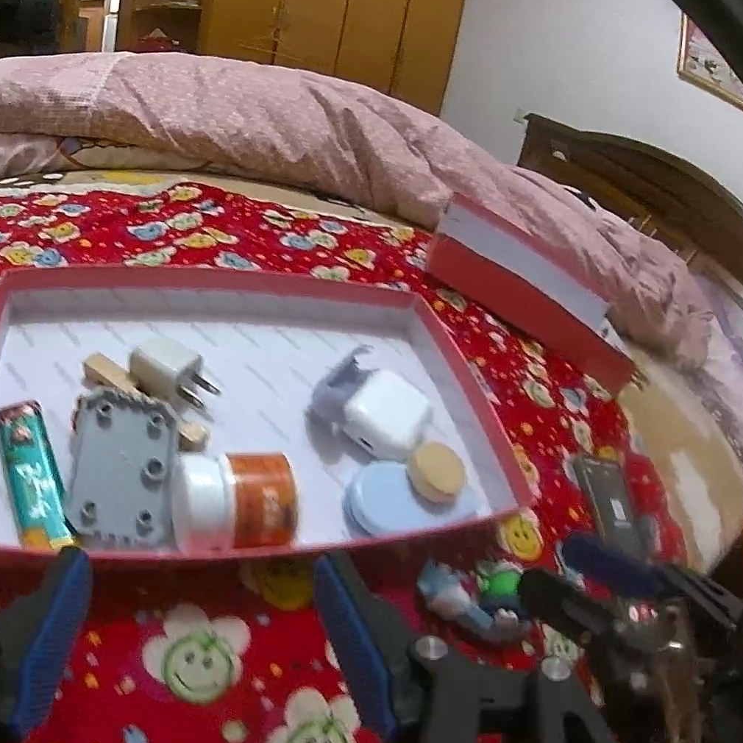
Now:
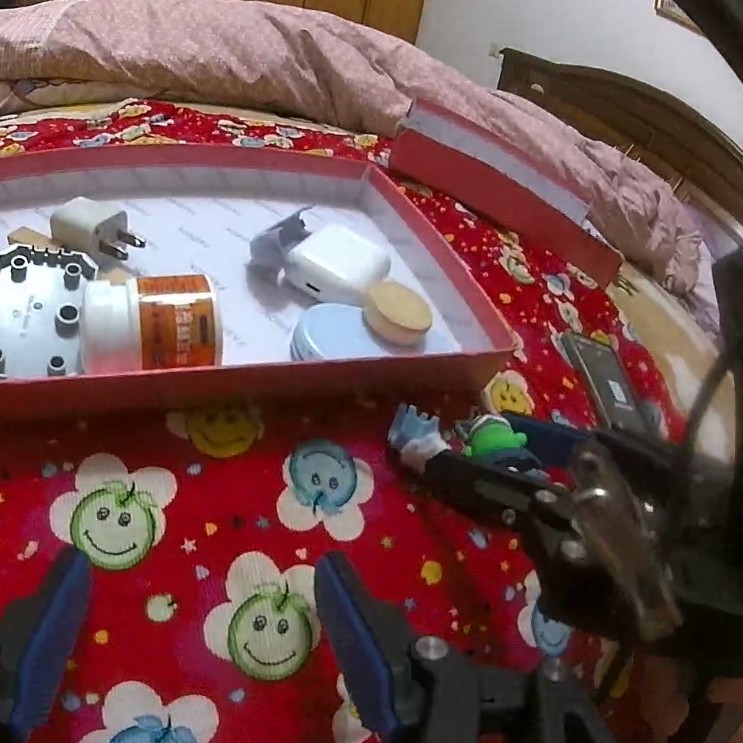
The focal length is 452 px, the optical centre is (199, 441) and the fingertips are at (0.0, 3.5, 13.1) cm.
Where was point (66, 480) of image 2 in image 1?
[157, 626]
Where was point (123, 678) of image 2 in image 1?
out of view
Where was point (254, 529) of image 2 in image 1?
[310, 670]
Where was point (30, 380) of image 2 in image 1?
[131, 552]
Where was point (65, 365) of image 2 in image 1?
[152, 519]
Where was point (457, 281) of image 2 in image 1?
[488, 429]
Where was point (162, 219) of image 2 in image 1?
[230, 352]
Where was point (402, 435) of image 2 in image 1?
[432, 589]
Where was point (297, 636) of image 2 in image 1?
out of view
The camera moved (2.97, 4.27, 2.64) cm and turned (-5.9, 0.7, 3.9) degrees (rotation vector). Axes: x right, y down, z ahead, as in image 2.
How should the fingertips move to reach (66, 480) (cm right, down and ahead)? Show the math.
In image 1: (157, 626)
Lens distortion: small
With the camera's turn undone = (157, 626) rotated by (5.9, -0.7, -3.9) degrees = (164, 576)
Disparity in x = 164 - 66 = 98 px
Pixels from centre = 164 - 199 = -35 px
Depth = (focal length * move right - pixels from centre * move ahead) / disparity = (452 * 2.97 - (-35) * 2.64) / 98 = (1342.44 - (-92.4)) / 98 = 1434.84 / 98 = 14.6 cm
Right of the camera = (x - centre x) * depth / focal length = (66 - 199) * 14.6 / 452 = -4.3 cm
Down from the camera = (y - centre y) * depth / focal length = (480 - 441) * 14.6 / 452 = 1.3 cm
From the fingertips = (right, down, depth) - fingertips = (-4.3, 1.3, 14.6) - (0.0, 3.5, 13.1) = (-4.3, -2.2, 1.5) cm
Between the fingers? no
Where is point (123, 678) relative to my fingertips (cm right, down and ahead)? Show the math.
In image 1: out of view, so can't triangulate
Depth ≈ 11.5 cm
Right of the camera ≈ -2.2 cm
Down from the camera ≈ 6.8 cm
From the fingertips = (right, down, depth) - fingertips = (-2.2, 6.8, 11.5) - (0.0, 3.5, 13.1) = (-2.2, 3.3, -1.6) cm
Between the fingers? no
